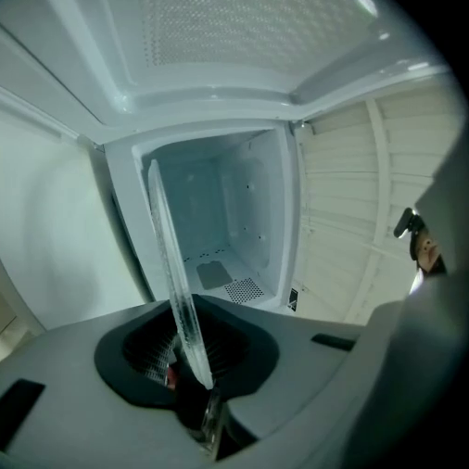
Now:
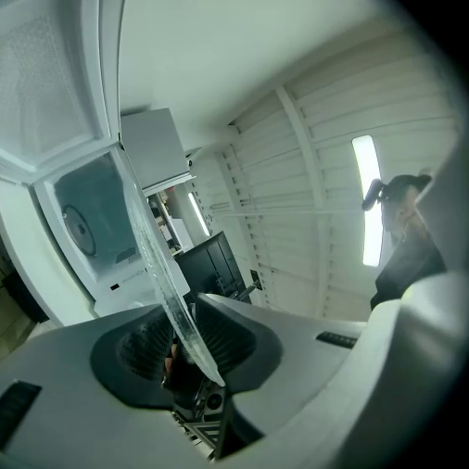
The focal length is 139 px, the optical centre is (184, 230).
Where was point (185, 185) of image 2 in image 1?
hidden
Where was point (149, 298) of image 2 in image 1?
hidden
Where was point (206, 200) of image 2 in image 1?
hidden
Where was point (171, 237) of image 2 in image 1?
hidden
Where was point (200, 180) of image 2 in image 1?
hidden
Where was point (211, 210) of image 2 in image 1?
hidden
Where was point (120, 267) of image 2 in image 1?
hidden
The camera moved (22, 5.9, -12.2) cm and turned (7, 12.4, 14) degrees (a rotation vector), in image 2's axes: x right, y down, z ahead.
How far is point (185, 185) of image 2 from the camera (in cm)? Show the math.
Match in image 1: hidden, so can't triangulate
Depth by eye ≈ 393.7 cm
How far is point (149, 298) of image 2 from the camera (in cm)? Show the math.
Match in image 1: hidden, so can't triangulate
Depth by eye ≈ 32.7 cm
